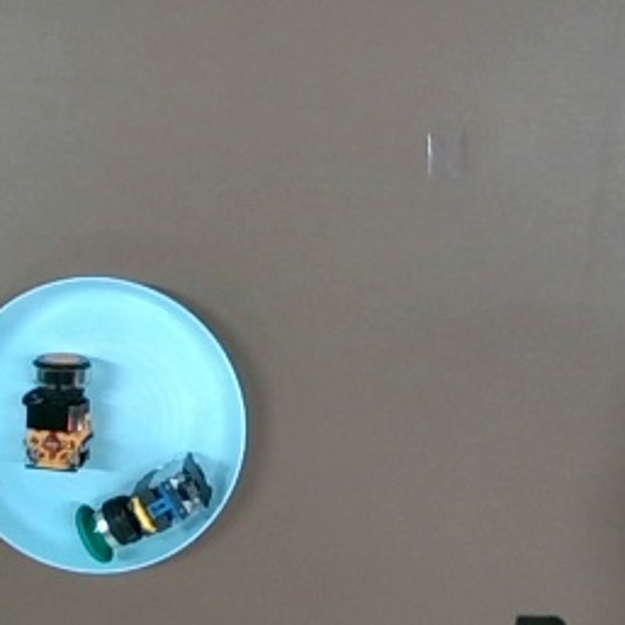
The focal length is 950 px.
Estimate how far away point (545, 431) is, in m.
0.589
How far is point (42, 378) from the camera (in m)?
0.569
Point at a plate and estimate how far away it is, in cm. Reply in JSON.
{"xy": [166, 397], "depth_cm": 59.2}
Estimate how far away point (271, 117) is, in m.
0.578
